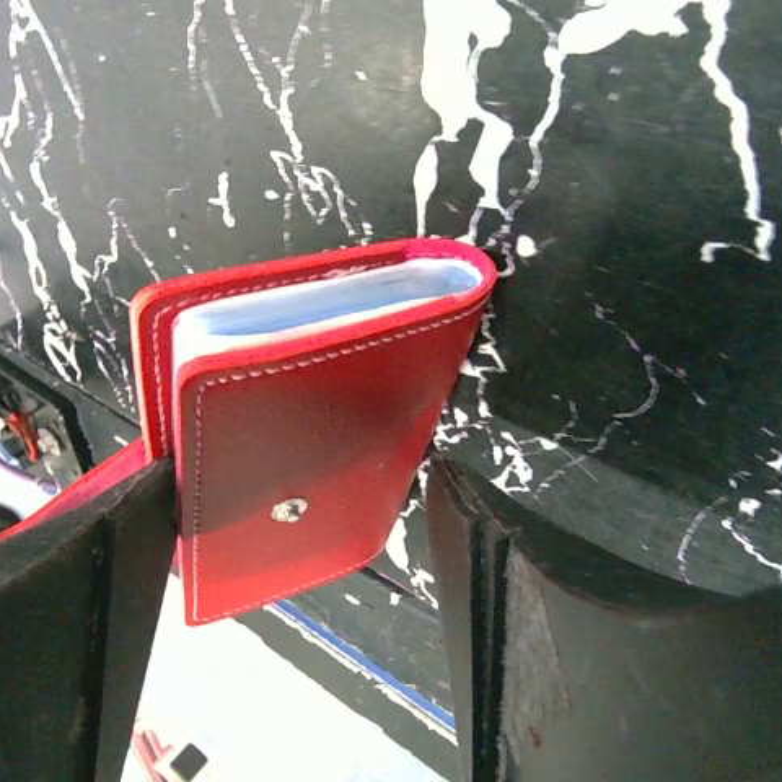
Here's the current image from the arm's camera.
Straight-line range from the fingertips to the wallet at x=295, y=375: 0.037 m.
